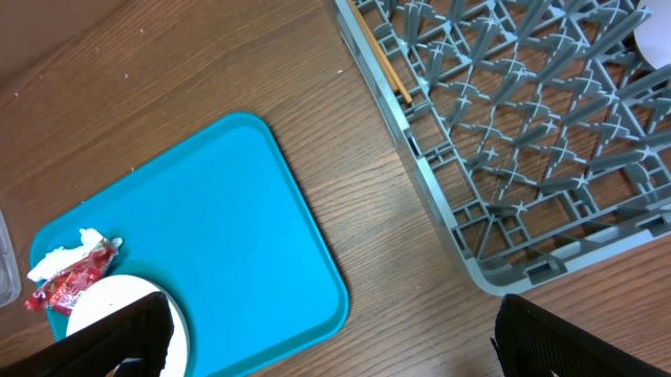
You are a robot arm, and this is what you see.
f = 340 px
the teal tray @ (206, 213) approach depth from fingertips (millimeters) = 325
the grey dish rack @ (537, 168) approach depth from fingertips (millimeters) = 272
the grey dish rack @ (537, 168) lateral position vs fingertips (millimeters; count right as positive) = +220
L/R offset from the fingertips to the teal tray @ (206, 213) (millimeters; positive means right) = -171
